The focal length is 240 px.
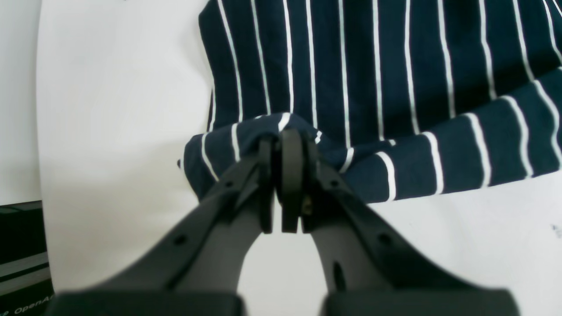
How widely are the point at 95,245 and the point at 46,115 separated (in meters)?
0.196

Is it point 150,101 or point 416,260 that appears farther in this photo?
point 150,101

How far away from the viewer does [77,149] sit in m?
0.303

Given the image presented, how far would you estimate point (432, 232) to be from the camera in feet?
0.634

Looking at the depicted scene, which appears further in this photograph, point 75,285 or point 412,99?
point 75,285

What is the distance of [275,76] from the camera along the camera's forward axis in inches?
8.50

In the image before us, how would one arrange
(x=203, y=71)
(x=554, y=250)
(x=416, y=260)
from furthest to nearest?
(x=203, y=71), (x=554, y=250), (x=416, y=260)

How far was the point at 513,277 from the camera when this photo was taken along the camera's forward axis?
0.178m

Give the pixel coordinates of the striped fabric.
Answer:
(285, 125)

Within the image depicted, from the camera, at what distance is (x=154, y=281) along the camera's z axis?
0.050 metres

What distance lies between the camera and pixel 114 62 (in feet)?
0.921

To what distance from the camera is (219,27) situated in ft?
0.748

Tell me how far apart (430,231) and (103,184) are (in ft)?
1.163

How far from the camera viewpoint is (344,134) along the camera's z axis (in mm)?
204

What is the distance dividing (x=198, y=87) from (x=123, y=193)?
0.156 m

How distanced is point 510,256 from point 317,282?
0.151 meters

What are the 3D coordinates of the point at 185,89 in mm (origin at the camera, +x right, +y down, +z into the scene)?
(-105, -75, 251)

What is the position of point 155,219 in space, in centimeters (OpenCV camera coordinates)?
(-14.5, 6.6, 26.4)
